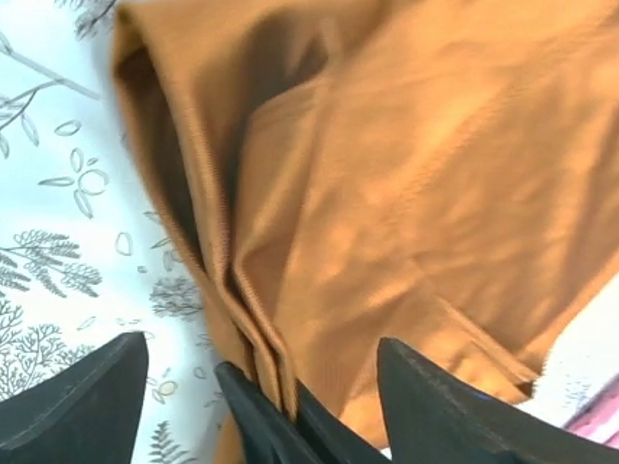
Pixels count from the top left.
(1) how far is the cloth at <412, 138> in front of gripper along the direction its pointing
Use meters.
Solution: about 0.098 meters
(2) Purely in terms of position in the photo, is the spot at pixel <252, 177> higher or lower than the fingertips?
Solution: higher
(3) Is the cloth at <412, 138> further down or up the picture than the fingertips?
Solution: up
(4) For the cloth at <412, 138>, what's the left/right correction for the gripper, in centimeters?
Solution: 5.7 centimeters to the right
